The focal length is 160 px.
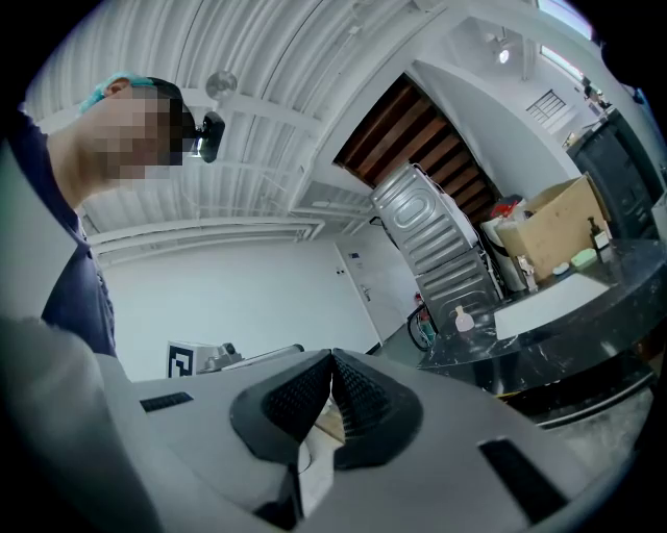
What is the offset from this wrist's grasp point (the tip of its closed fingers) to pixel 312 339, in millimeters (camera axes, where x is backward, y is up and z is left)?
(-1876, -891, 296)

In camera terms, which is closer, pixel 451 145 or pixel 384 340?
pixel 451 145

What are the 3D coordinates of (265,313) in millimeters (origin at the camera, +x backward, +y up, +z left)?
(-1818, -554, 862)

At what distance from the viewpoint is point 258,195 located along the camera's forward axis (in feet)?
5.899

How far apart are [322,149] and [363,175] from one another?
2.116ft

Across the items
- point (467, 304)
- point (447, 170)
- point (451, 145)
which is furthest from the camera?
point (447, 170)

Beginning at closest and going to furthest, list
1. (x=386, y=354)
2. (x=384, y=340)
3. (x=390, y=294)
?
1. (x=386, y=354)
2. (x=384, y=340)
3. (x=390, y=294)

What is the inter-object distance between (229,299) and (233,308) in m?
0.126

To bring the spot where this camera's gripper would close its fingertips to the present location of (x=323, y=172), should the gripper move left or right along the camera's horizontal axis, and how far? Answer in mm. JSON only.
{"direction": "left", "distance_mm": 123}

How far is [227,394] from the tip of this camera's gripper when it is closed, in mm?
69

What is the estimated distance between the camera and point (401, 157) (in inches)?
62.38

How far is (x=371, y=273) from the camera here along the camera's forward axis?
3.189 m

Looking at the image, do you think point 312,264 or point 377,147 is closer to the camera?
point 377,147

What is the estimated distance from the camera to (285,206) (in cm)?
213.0

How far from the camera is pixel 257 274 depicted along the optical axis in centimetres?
197.9

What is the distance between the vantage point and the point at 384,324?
2.762 meters

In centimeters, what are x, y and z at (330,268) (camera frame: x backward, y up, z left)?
(-269.8, 2.0, 6.9)

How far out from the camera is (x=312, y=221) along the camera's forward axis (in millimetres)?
2292

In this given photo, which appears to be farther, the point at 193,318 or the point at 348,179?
the point at 348,179

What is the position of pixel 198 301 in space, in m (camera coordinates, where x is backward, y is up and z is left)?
(-1.449, -0.368, 1.558)

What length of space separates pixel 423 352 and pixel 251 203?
2937 mm

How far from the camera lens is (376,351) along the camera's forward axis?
2400mm

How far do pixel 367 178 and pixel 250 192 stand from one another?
4.865ft

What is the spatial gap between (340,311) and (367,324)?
56.9 centimetres

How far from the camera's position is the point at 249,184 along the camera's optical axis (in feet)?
5.236

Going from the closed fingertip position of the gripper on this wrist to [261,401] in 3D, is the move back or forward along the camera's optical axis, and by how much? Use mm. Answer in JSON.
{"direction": "back", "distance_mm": 55}

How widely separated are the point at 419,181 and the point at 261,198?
1.837 m
